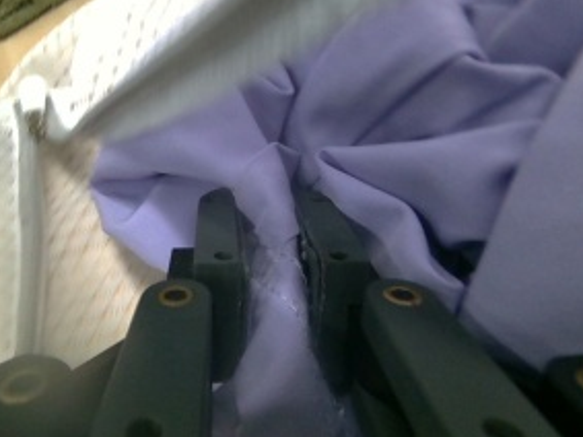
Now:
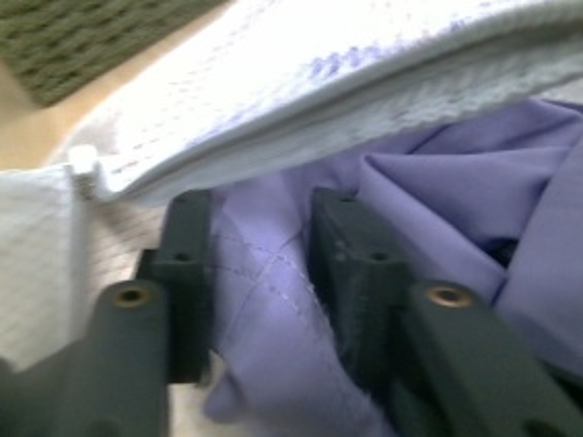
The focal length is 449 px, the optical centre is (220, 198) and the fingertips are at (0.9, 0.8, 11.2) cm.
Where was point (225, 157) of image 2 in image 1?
[185, 77]
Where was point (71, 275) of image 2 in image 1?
[21, 222]
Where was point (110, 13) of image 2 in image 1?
out of view
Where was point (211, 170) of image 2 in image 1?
[171, 94]
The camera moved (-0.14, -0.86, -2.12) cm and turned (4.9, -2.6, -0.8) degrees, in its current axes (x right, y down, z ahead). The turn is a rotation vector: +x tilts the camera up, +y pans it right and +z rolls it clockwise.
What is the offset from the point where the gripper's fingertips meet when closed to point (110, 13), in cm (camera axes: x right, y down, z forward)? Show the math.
Same point in image 1: out of view, so can't triangulate
Depth by eye ≈ 24.1 cm
Right of the camera = (x − centre x) × depth ÷ focal length = (110 − 220) × 24.1 ÷ 449 = -5.9 cm
Down from the camera = (y − centre y) × depth ÷ focal length = (13 − 198) × 24.1 ÷ 449 = -9.9 cm
Offset = (right, down, depth) − fingertips = (-5.9, -9.9, 24.1) − (0.9, 0.8, 11.2) = (-6.8, -10.7, 12.9) cm
Between the fingers? no
